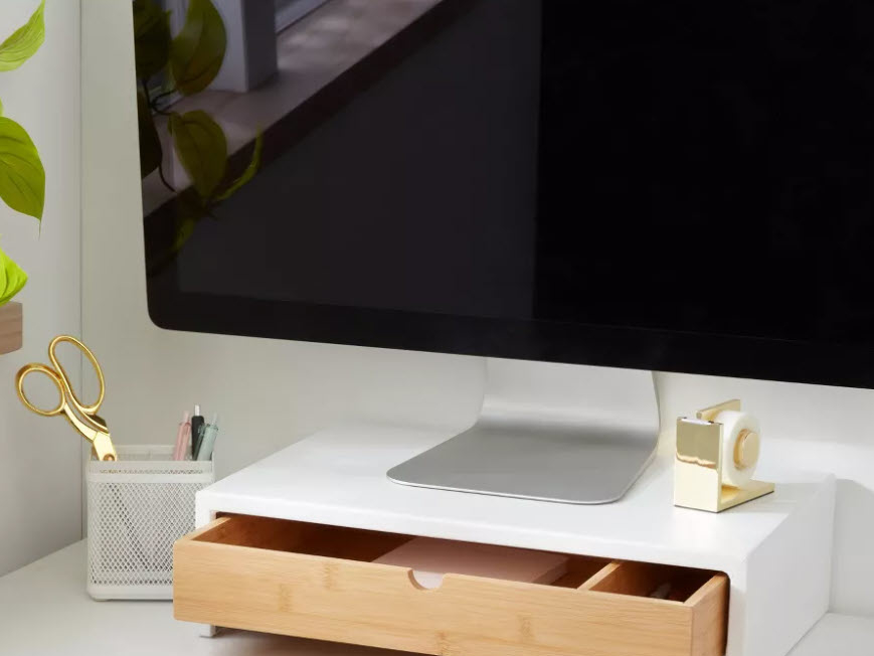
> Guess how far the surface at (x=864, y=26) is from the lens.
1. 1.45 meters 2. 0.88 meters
1.
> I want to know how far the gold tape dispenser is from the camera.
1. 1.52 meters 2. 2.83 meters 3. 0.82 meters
1.
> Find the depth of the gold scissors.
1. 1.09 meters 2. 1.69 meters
2.
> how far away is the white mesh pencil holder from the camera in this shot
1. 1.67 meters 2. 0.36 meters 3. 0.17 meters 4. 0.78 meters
1.
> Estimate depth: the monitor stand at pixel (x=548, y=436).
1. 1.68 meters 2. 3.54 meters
1.
